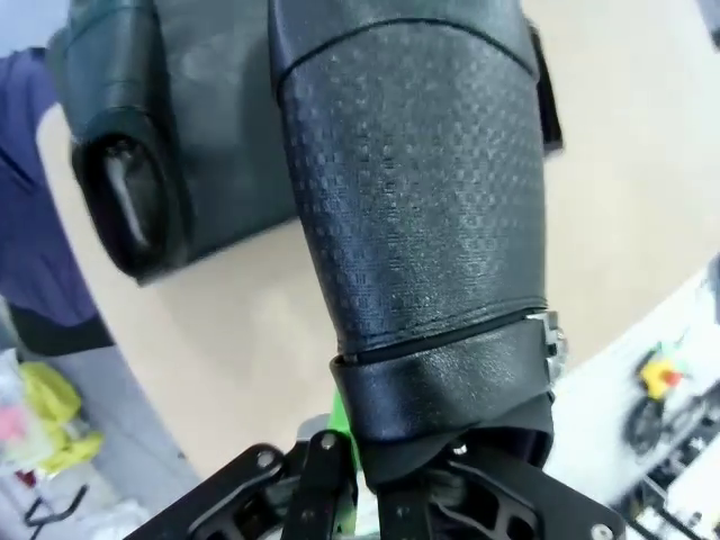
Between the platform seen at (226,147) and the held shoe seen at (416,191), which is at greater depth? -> platform
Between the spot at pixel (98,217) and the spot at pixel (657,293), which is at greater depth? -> spot at pixel (657,293)
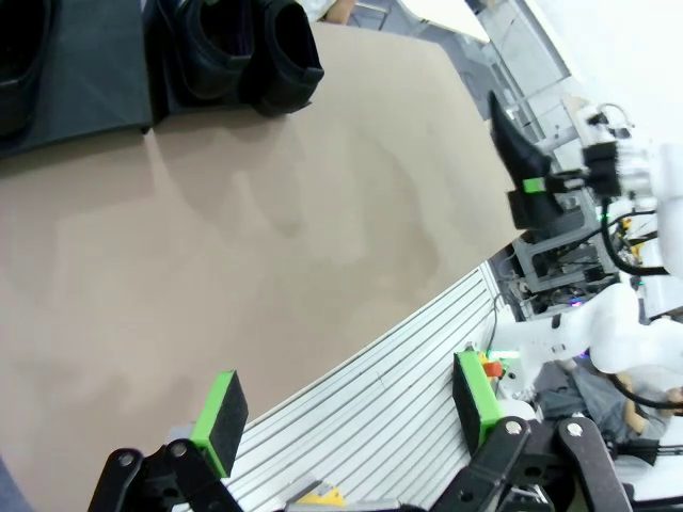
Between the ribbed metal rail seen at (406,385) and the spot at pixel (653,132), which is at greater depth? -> spot at pixel (653,132)
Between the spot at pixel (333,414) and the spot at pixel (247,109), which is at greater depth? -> spot at pixel (333,414)
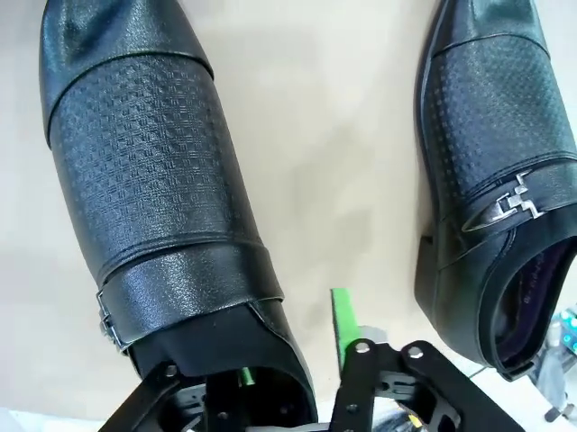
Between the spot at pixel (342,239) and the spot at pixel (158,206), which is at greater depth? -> spot at pixel (342,239)
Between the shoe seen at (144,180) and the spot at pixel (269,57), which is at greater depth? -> spot at pixel (269,57)
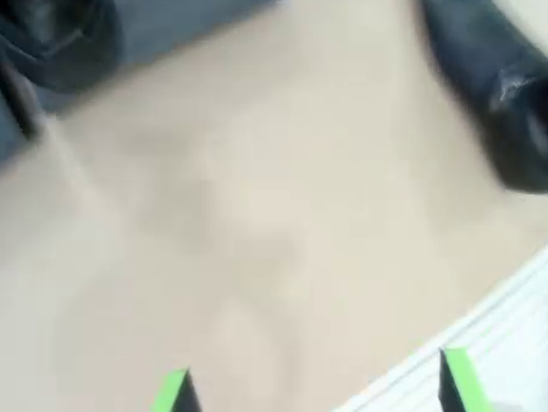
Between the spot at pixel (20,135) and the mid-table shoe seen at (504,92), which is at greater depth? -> mid-table shoe seen at (504,92)
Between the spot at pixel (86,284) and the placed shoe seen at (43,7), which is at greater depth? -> spot at pixel (86,284)
